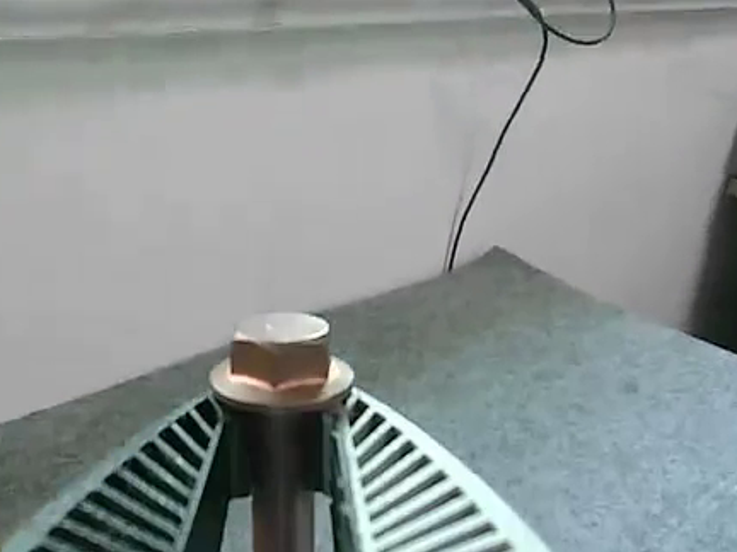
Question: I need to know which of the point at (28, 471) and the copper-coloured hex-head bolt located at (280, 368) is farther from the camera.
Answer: the point at (28, 471)

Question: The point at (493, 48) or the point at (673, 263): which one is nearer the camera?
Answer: the point at (493, 48)

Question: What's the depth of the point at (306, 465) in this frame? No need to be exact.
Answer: roughly 11 cm

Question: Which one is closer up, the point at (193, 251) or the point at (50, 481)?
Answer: the point at (50, 481)

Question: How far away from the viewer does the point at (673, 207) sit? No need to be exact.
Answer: roughly 106 cm

